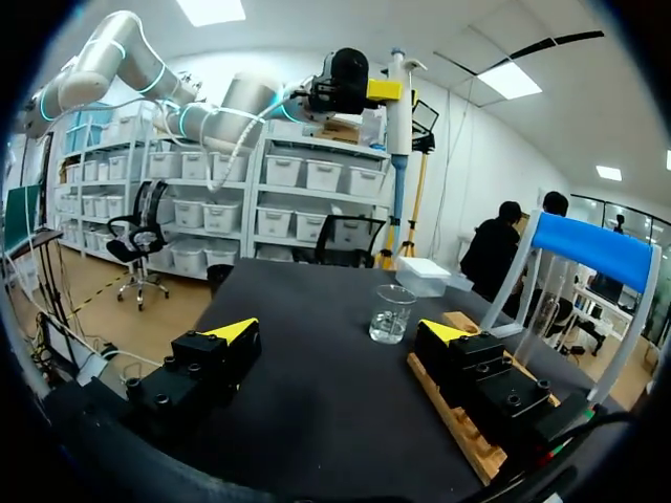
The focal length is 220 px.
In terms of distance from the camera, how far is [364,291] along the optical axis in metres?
0.516

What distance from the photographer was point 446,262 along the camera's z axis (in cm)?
268.8

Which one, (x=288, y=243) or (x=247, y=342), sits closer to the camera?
(x=247, y=342)

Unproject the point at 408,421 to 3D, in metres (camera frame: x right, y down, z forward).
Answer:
(0.076, 0.195, 0.178)

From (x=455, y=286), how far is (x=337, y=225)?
0.858 m

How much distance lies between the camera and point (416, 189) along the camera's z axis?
236.2 centimetres

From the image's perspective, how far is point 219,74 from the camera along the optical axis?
1.678 metres

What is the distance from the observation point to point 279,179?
165.6 centimetres

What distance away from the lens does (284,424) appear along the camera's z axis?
6.36 inches

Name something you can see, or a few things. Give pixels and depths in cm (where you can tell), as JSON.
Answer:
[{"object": "raised pipette", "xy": [399, 131], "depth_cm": 22.0}, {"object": "beaker", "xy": [393, 312]}]

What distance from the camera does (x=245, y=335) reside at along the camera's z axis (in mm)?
91

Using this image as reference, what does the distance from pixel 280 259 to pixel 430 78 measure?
2704mm

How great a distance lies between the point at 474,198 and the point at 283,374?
3.088 metres

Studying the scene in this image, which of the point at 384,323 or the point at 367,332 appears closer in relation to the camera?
the point at 384,323

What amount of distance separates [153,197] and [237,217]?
777 mm

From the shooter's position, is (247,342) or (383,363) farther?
(383,363)

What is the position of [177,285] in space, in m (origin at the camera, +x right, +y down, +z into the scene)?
(-1.533, 0.376, 1.655)

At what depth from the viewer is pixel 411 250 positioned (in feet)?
6.758
